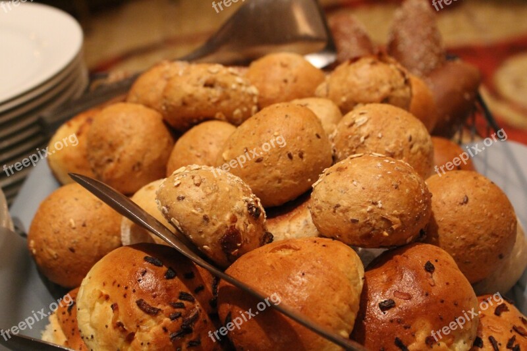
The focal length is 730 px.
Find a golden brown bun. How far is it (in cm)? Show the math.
Position in the image: (370, 201)
Edges: (311, 199), (429, 205)
Apparent size = sqrt((429 - 311)^2 + (205 - 199)^2) = 118 px
True size: about 7.0 cm
Distance from the camera = focal length * true size / apparent size = 730 * 7.0 / 118 = 43.3 cm
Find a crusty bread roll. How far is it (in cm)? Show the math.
Position in the image: (416, 303)
Edges: (360, 303), (476, 301)
Apparent size = sqrt((476 - 360)^2 + (303 - 301)^2) = 116 px
True size: about 6.6 cm
Distance from the camera = focal length * true size / apparent size = 730 * 6.6 / 116 = 41.5 cm
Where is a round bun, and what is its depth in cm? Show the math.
Position in the image: (297, 289)
Edges: (221, 318), (363, 269)
Apparent size = sqrt((363 - 221)^2 + (318 - 269)^2) = 150 px
True size: about 8.3 cm
Distance from the camera = focal length * true size / apparent size = 730 * 8.3 / 150 = 40.4 cm
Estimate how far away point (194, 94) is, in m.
0.53
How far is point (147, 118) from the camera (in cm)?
55.3
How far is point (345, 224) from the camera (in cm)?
42.4
